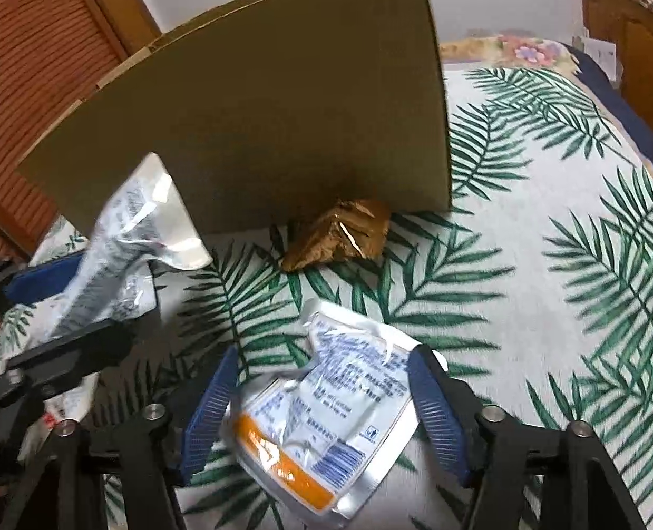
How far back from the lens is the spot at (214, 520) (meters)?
0.103 meters
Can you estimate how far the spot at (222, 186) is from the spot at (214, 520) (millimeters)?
169 millimeters
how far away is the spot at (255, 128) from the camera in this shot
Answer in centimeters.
13.3 centimeters
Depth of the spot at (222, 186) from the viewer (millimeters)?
169 millimeters
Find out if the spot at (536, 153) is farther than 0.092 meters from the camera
yes
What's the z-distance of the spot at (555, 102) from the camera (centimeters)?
19.3 centimeters
